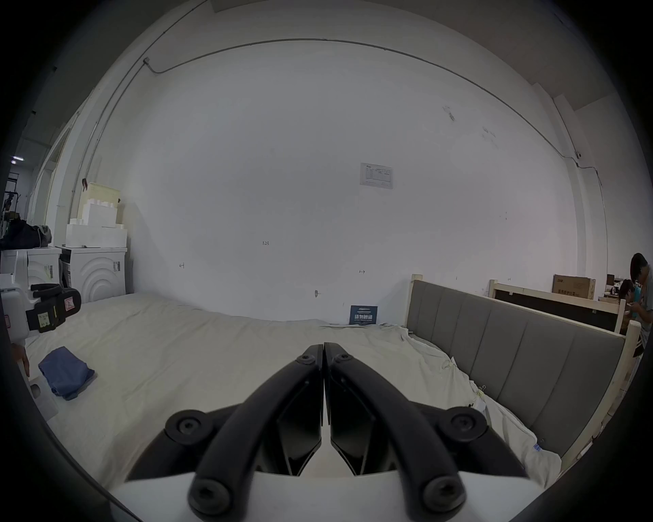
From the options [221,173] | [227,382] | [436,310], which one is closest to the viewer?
[227,382]

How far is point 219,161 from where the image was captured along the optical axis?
111.8cm

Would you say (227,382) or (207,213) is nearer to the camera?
(227,382)

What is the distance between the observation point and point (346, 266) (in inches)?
46.53

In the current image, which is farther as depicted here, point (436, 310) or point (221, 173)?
point (221, 173)

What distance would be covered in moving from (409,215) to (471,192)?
648mm

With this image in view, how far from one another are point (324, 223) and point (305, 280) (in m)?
0.367

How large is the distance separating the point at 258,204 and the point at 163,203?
0.841m

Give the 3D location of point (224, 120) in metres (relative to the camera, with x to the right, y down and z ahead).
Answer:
(-0.793, -1.099, 1.100)

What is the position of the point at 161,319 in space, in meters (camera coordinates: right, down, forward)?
(-0.872, 0.307, 0.747)

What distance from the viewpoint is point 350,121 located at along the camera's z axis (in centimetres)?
114.3

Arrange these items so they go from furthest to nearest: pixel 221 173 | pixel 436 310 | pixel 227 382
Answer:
pixel 221 173 → pixel 436 310 → pixel 227 382

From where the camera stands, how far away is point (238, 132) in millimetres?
1114

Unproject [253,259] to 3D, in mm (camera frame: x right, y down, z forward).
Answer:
(-455, -13, 1153)

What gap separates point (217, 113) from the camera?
1.091m

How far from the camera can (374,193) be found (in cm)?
117.4

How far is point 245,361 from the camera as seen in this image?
1.963 ft

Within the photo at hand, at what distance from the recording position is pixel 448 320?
0.688 metres

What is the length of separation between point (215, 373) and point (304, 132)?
1.423 meters

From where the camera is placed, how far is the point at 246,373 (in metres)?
0.531

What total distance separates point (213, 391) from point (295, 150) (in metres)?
1.334

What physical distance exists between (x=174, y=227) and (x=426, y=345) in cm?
172.3
